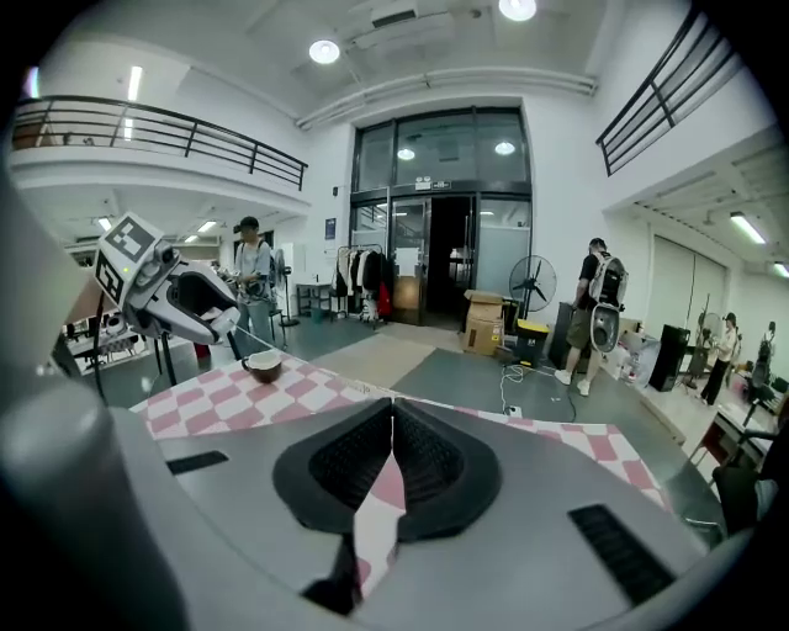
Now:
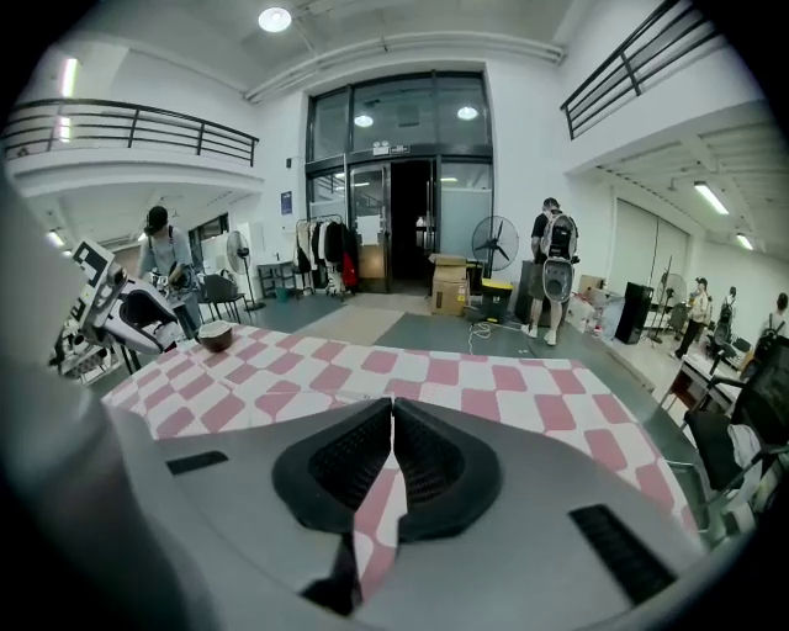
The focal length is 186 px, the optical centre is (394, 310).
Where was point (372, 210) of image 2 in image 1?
[410, 240]
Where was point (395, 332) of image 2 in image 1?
[424, 367]
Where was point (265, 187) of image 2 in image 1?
[311, 212]
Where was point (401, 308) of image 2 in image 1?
[432, 343]
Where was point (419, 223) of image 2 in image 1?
[454, 255]
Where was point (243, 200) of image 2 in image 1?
[289, 221]
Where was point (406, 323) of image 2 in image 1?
[436, 359]
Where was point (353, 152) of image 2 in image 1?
[396, 185]
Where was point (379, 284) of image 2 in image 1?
[412, 315]
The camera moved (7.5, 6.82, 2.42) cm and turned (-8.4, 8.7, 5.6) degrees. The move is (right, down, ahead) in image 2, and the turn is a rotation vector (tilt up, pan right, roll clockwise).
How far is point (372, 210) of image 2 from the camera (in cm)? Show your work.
Same point in image 1: (410, 240)
Lens distortion: small
Without the rotation = (410, 240) rotated by (8.4, -8.7, -5.6) degrees = (373, 207)
Disparity in y = 207 - 210 = -3 px, too small to triangulate
Depth by eye: about 323.3 cm
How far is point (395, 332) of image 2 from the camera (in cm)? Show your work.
Same point in image 1: (424, 367)
Lens distortion: small
Without the rotation = (424, 367) rotated by (8.4, -8.7, -5.6) degrees = (399, 336)
Disparity in x = 399 - 395 = 4 px, too small to triangulate
Depth by eye: about 223.2 cm
